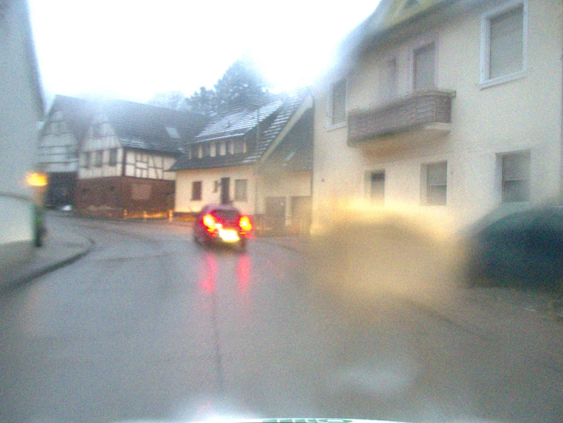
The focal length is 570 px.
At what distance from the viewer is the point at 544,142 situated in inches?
511

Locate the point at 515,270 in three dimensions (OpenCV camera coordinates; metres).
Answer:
(4.38, 1.04, 10.67)

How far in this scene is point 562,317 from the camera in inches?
311

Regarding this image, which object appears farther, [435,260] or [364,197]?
[364,197]

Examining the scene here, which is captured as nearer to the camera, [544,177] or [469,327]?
[469,327]

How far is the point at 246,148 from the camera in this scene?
36.5 metres

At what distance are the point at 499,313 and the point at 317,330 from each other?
2958 mm

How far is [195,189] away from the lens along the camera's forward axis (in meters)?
41.4

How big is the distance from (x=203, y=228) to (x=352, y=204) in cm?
537

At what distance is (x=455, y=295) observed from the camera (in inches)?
390

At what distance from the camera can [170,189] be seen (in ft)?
148

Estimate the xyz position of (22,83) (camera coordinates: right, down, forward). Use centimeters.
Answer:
(-585, -275, 1277)

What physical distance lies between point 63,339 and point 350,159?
15463 millimetres

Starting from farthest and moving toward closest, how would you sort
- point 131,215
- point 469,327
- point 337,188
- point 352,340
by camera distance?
1. point 131,215
2. point 337,188
3. point 469,327
4. point 352,340

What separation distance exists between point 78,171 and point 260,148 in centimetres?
1926

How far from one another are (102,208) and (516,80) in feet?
118

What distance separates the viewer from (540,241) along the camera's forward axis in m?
10.1

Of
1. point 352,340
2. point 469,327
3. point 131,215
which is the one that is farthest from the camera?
point 131,215

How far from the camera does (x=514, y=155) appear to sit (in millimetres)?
14024

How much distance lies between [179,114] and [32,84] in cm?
3671

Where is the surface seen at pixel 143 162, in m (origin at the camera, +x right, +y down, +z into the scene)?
(-10.58, -3.59, 43.43)

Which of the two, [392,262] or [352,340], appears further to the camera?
[392,262]

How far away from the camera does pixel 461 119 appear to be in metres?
15.5
